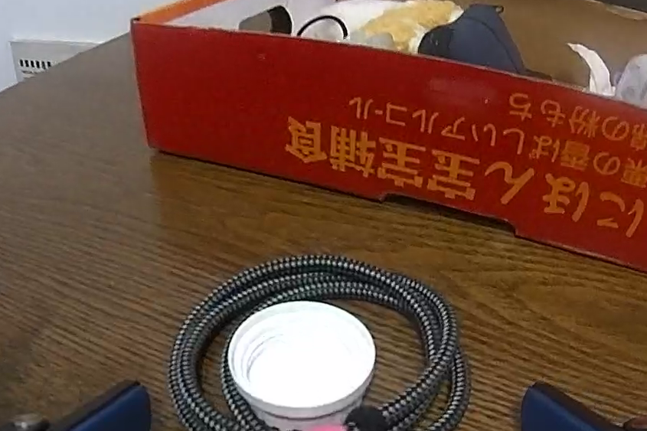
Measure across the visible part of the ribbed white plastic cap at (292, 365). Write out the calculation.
True size ≈ 4.1 cm
Edges: (231, 375), (376, 353)
Size in pixels = √((376 - 231)² + (375 - 353)²) = 147 px
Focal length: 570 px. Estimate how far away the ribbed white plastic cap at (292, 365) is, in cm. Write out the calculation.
Distance = focal length × true size / size in pixels = 570 × 4.1 / 147 = 15.9 cm
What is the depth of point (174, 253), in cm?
22.3
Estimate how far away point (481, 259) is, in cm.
22.3
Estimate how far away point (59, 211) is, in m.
0.247
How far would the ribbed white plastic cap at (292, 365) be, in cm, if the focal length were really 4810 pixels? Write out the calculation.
Distance = focal length × true size / size in pixels = 4810 × 4.1 / 147 = 134.2 cm
